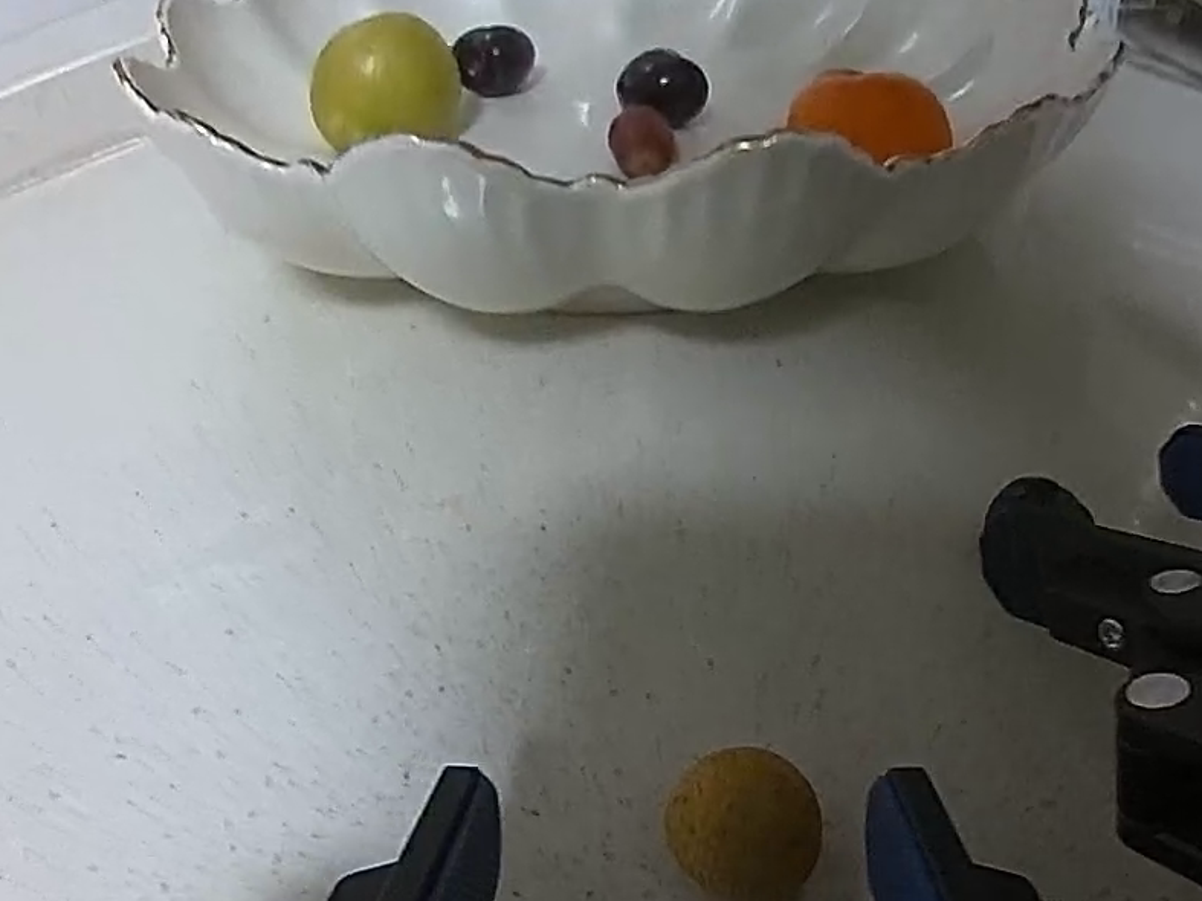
Question: Find the true width of the small brown-yellow round fruit at pixel (738,810). Report lengths in mm.
Answer: 23

Question: Quick check: how far is the small brown-yellow round fruit at pixel (738,810) from the white scalloped bowl at pixel (518,211)? Report lengths in mm.
Answer: 107

Question: what is distance of the white scalloped bowl to the camera
Report lengths in mm.
Answer: 158

